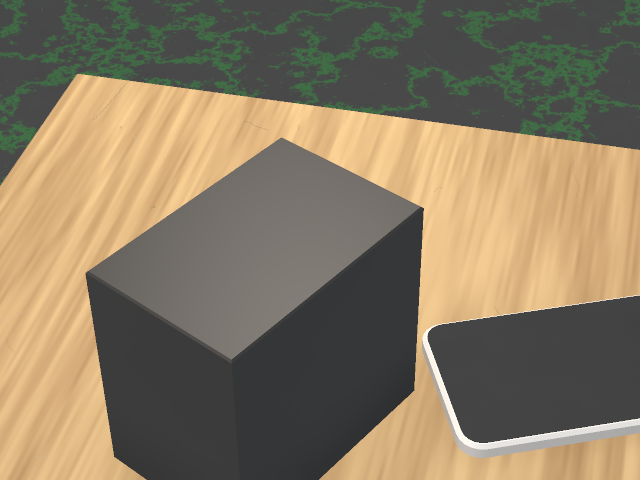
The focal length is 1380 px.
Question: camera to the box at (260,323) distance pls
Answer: approximately 46.4 cm

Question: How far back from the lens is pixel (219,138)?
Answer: approximately 71.3 cm

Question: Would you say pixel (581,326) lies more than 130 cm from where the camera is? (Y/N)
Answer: N

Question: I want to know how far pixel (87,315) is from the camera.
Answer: approximately 61.2 cm

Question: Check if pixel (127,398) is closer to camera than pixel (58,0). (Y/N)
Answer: Y

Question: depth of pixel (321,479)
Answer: approximately 54.0 cm

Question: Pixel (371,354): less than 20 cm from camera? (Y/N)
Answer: N

